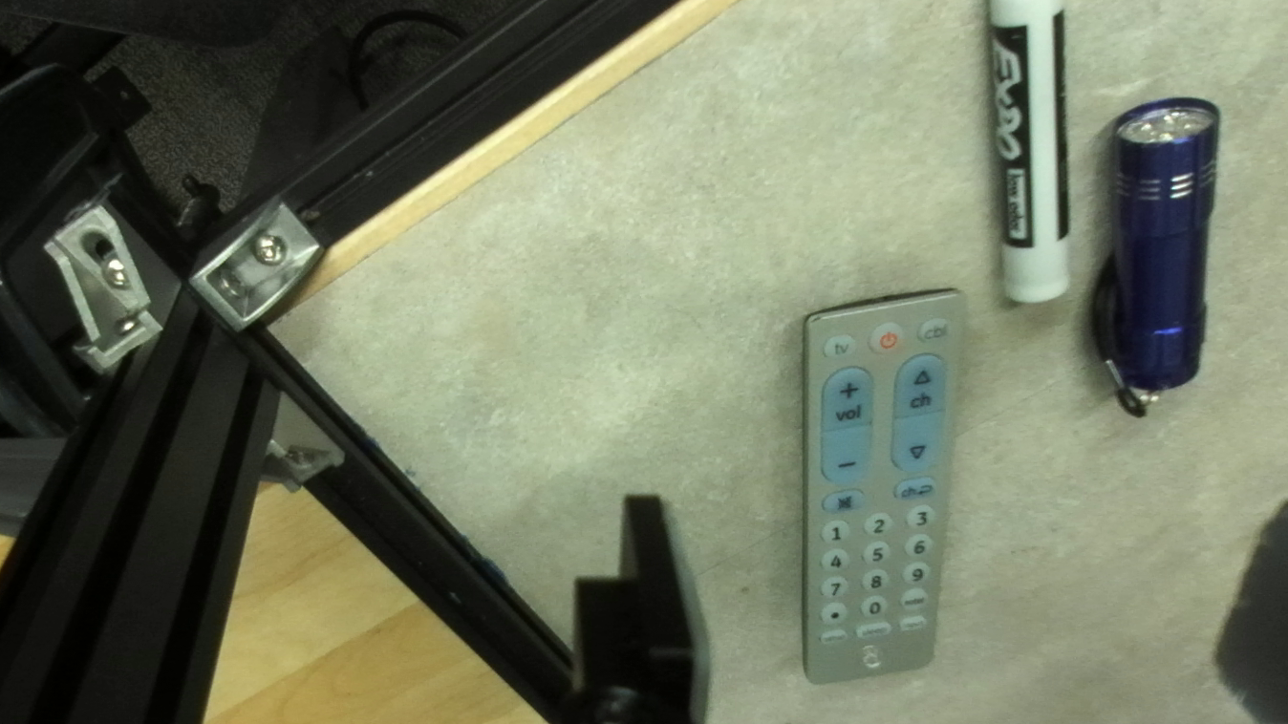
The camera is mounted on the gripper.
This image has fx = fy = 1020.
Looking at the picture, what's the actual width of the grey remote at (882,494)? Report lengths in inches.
I'd estimate 1.9 in.
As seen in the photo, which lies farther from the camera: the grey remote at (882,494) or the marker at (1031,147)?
Farther: the grey remote
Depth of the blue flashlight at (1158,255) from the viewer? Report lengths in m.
Roughly 0.297 m.
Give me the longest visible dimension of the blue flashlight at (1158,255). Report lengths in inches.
I'd guess 3.9 in.
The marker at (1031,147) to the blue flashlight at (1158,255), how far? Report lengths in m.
0.056 m or so.
